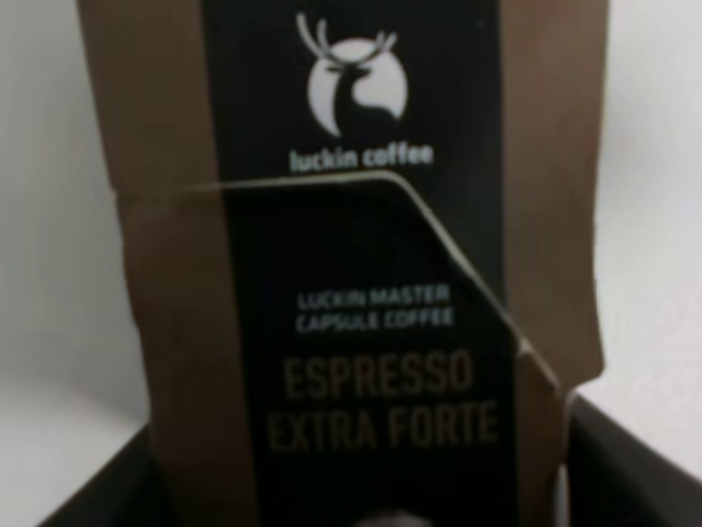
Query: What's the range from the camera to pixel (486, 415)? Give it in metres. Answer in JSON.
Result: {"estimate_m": 0.086}
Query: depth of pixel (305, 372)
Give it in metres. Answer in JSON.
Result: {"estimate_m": 0.085}
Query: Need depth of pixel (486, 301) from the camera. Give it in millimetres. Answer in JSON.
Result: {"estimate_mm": 83}
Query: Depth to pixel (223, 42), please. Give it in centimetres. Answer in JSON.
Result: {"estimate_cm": 7.8}
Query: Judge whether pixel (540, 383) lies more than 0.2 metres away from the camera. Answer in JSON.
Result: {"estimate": false}
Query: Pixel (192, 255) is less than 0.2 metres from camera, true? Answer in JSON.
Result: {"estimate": true}
